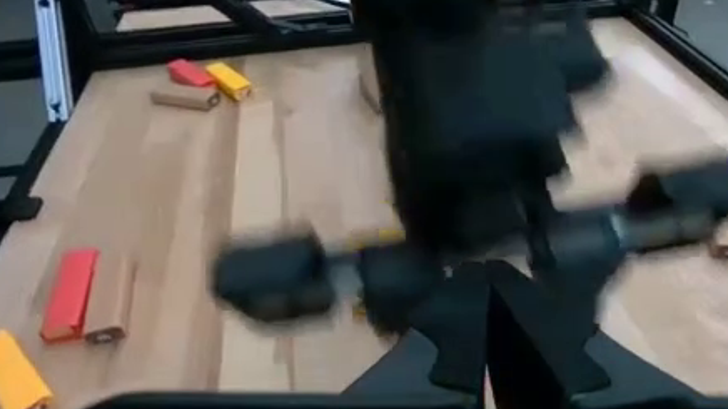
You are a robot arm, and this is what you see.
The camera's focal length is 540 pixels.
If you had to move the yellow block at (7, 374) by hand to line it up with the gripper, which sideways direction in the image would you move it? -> right
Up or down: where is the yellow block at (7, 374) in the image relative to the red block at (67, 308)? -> down
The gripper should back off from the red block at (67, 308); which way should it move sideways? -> right
